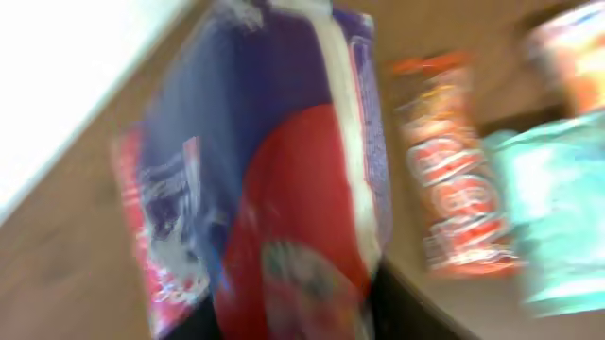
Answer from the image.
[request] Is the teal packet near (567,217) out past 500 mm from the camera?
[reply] No
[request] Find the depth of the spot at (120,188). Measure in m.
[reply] Its depth is about 0.303 m.
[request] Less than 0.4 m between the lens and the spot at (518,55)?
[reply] Yes
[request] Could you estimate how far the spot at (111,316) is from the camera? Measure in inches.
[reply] It's roughly 10.9 in from the lens.
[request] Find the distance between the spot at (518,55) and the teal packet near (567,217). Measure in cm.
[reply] It's about 13.7 cm.
